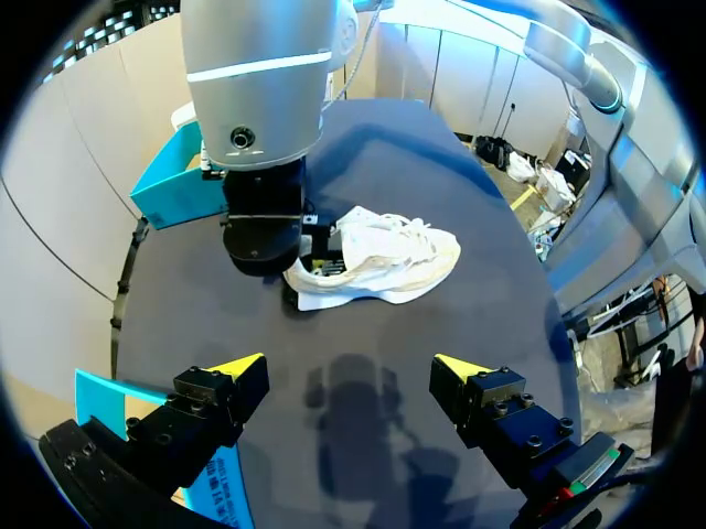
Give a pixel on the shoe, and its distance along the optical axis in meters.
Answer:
(387, 258), 0.285 meters

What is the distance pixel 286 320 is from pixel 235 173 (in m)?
0.25

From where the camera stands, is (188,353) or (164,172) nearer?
(188,353)

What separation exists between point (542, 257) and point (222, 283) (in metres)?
1.30

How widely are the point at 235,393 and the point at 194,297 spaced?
1.290 ft

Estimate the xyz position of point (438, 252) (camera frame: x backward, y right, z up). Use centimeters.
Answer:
(-33.5, 13.3, 2.6)

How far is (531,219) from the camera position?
59.99 inches

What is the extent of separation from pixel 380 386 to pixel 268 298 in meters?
0.23

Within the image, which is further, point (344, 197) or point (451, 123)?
point (451, 123)

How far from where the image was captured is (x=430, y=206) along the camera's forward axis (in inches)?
18.68

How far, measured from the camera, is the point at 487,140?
1802 millimetres

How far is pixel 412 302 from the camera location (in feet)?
1.20

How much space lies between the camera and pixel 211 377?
6.8cm

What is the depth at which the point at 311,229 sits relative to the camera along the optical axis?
0.26m

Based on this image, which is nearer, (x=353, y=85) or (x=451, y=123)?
(x=353, y=85)

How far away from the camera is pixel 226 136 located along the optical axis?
4.39 inches

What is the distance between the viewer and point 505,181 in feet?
5.78

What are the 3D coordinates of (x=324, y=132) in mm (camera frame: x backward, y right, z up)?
(-648, -81, 438)
